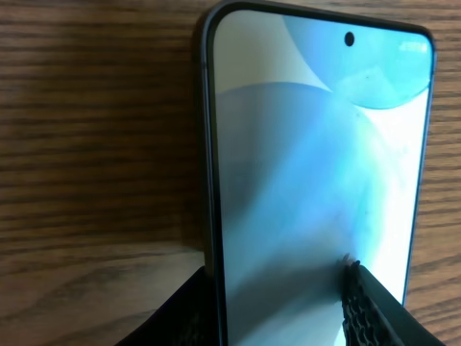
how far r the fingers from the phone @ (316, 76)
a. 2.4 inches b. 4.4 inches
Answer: a. 2.4 inches
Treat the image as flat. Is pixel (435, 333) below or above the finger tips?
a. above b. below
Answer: b. below
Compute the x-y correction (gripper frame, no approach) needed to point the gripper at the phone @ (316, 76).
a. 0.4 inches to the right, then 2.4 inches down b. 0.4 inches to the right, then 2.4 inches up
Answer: b. 0.4 inches to the right, then 2.4 inches up
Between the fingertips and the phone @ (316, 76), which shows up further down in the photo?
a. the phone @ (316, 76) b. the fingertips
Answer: b. the fingertips
